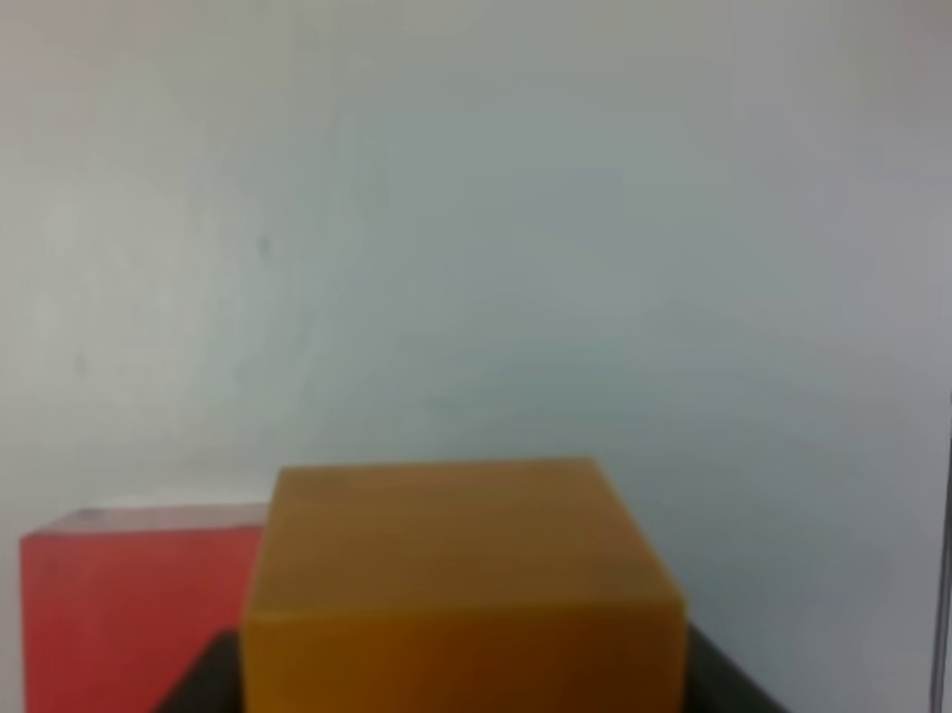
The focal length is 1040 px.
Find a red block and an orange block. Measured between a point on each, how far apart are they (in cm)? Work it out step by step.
Red block: at (131, 590), depth ≈ 16.6 cm
Orange block: at (465, 629), depth ≈ 9.3 cm
Difference in the image plane ≈ 5.0 cm
Depth difference = 16.6 - 9.3 = 7.3 cm
Straight-line distance = √(difference in the image plane² + depth difference²) = √(5.0² + 7.3²) = 8.8 cm
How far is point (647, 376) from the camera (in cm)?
21.2
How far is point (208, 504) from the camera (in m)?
0.20
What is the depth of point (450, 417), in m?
0.21
